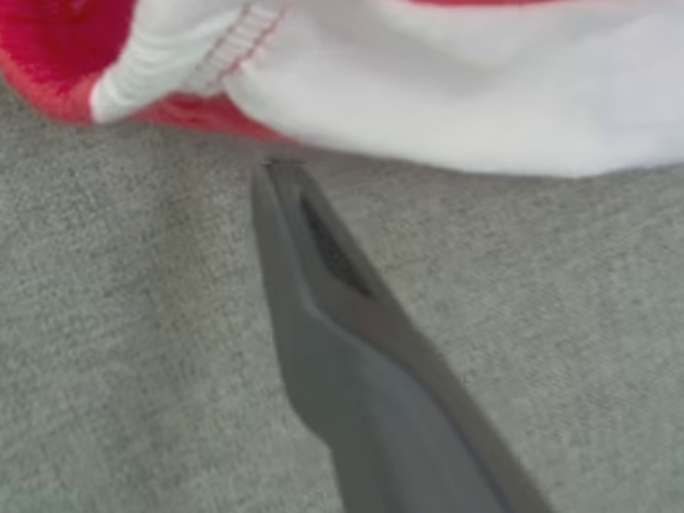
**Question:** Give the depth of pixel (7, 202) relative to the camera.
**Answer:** 10.8 cm

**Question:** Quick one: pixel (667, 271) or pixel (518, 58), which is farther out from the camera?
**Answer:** Pixel (667, 271)

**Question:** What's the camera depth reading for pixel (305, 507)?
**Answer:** 13.3 cm

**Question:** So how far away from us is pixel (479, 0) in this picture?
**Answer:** 9.5 cm

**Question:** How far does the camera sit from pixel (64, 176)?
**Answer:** 11.2 cm

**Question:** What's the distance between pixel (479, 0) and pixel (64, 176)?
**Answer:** 5.7 cm

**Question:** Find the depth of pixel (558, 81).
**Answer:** 12.1 cm

